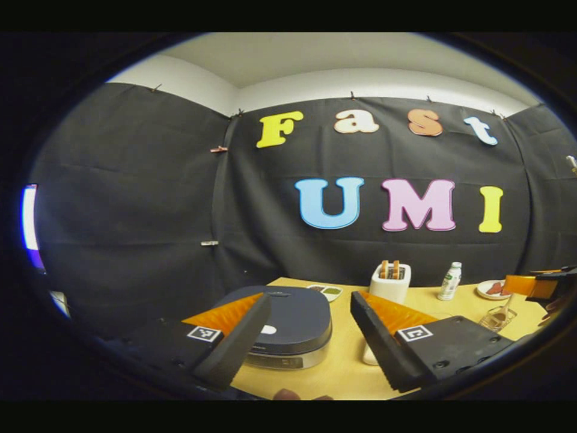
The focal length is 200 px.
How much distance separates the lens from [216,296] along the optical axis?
106.4 centimetres

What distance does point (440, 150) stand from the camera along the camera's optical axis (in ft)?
2.20

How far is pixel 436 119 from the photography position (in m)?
0.66

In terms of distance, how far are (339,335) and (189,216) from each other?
95.7 centimetres

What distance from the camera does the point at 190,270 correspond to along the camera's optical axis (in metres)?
0.94

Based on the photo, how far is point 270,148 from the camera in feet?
3.28

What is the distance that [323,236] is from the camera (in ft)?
2.98

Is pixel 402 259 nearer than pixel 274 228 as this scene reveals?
Yes

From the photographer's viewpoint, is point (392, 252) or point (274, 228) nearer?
point (392, 252)

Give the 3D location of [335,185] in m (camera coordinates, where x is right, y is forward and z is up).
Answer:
(0.220, 0.881, 0.169)

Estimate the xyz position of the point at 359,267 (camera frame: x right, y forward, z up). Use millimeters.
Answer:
(341, 857, -287)

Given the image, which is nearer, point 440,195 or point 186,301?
point 440,195

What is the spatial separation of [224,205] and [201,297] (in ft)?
2.12

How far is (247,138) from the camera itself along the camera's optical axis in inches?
41.75

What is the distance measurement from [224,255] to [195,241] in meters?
0.21

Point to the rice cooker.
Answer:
(292, 325)

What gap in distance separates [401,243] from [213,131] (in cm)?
131.5

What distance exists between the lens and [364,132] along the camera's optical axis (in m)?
0.82
